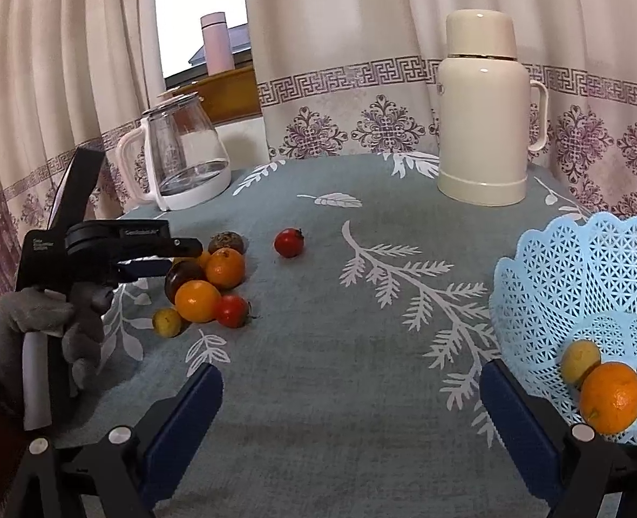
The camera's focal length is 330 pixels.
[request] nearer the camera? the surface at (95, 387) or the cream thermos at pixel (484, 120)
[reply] the surface at (95, 387)
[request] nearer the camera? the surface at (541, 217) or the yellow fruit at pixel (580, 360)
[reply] the yellow fruit at pixel (580, 360)
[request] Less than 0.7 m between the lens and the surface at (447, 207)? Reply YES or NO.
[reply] YES
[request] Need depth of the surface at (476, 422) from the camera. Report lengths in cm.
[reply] 15.0 cm
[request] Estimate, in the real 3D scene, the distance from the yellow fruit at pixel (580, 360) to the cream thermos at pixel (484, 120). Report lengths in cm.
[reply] 29.1 cm
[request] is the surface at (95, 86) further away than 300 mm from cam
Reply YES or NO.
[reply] YES
